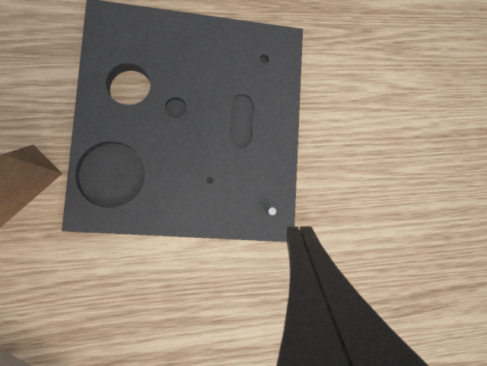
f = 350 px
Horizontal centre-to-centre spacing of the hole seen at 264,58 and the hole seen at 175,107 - 81 millimeters
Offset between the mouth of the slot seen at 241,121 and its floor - 4 millimeters
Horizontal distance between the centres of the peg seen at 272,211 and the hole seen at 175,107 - 106 millimeters
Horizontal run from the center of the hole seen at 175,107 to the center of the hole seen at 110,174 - 69 millimeters
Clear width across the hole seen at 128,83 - 32 millimeters
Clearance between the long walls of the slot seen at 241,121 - 17 millimeters
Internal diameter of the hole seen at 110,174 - 49 millimeters
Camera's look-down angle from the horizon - 80 degrees
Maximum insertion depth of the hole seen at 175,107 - 6 millimeters
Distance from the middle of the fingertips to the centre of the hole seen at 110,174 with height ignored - 114 millimeters
